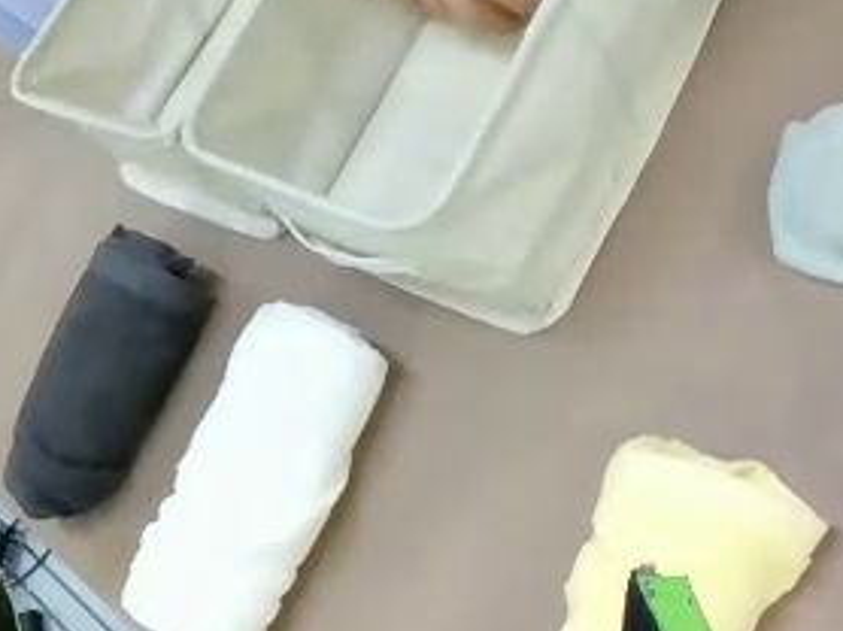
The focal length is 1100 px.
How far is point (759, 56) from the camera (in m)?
0.60
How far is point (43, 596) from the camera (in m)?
0.98
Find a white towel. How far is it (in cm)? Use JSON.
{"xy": [265, 465], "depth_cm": 60.9}
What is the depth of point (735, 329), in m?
0.55
